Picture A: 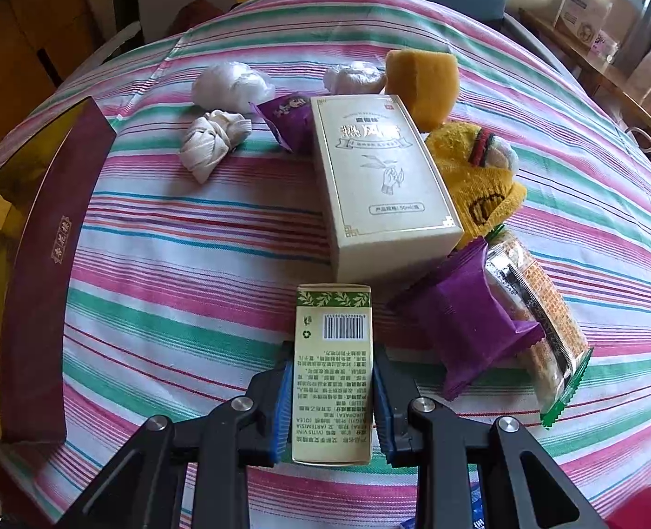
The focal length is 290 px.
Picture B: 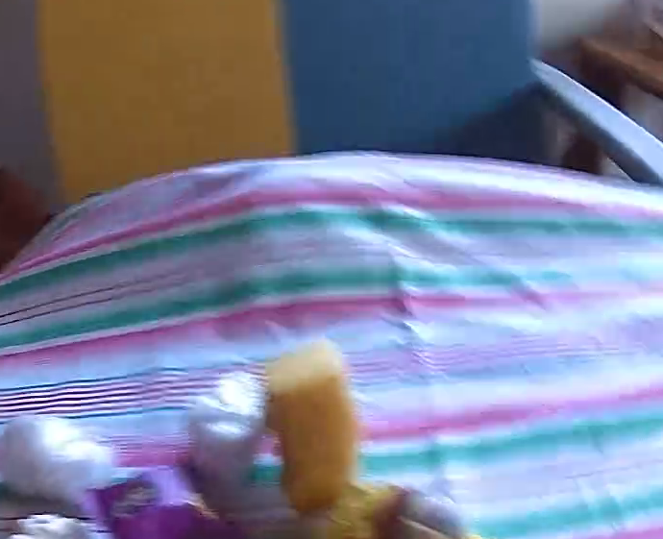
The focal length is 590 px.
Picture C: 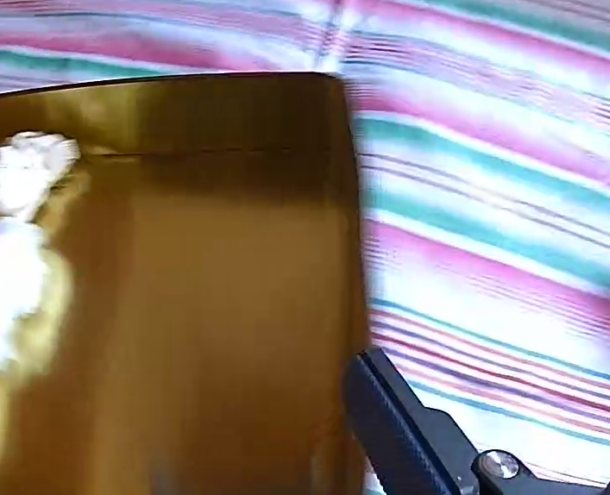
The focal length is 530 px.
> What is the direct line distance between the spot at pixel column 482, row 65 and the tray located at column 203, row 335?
23.3 centimeters
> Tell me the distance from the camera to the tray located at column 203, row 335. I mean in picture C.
22.5 centimeters
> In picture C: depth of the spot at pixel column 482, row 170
27.1 centimeters
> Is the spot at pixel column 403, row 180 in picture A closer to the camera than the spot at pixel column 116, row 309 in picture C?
Yes
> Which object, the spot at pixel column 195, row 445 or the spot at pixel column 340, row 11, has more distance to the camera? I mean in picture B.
The spot at pixel column 340, row 11
